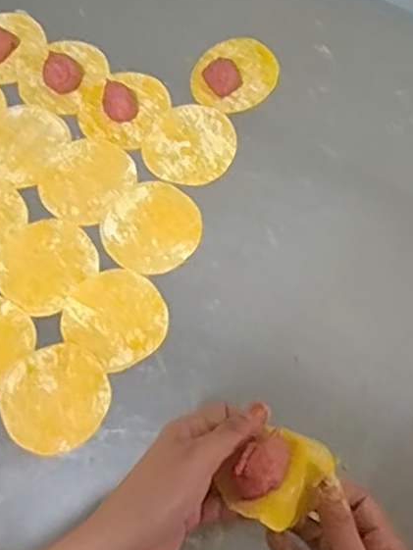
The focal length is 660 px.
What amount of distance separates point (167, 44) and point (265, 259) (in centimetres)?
24.4

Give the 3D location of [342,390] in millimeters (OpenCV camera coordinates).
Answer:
(108, 92, 524)

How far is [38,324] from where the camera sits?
1.818ft

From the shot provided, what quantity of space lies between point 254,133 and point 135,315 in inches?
7.84

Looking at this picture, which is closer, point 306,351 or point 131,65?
point 306,351

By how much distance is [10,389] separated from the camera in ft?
1.770

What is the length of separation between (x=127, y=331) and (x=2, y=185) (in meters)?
0.179

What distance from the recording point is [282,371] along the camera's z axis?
1.740 feet

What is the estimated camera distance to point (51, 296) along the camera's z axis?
0.561 metres

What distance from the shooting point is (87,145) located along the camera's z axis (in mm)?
608

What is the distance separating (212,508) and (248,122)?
0.344m

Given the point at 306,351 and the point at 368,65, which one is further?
the point at 368,65

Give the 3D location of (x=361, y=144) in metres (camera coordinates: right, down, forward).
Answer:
(0.143, -0.120, 0.598)

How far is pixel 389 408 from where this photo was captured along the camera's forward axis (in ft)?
1.699

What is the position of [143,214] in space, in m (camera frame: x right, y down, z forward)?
(-0.054, -0.053, 0.581)

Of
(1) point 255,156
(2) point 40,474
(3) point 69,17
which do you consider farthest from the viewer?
(3) point 69,17

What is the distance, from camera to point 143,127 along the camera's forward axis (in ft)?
2.008

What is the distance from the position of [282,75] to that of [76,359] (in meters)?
0.324

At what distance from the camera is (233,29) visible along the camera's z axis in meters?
0.647

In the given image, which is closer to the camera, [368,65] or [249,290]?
[249,290]

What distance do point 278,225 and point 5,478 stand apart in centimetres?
29.6

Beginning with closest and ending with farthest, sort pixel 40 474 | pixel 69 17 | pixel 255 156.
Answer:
1. pixel 40 474
2. pixel 255 156
3. pixel 69 17

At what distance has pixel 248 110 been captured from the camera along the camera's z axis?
24.16 inches
